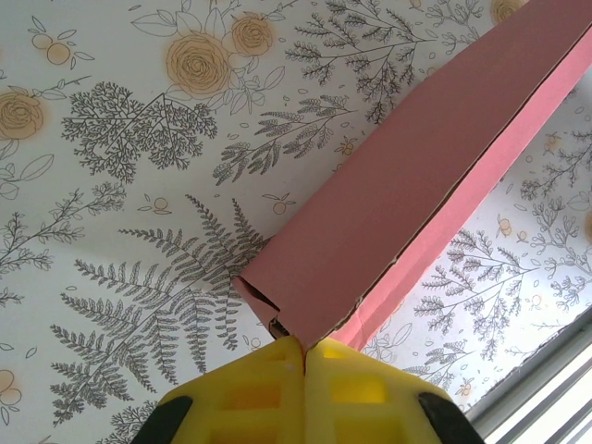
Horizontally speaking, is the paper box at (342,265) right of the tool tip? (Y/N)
Y
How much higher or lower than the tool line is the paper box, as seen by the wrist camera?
Up by 1.2 centimeters
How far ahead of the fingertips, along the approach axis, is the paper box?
2.4 centimeters
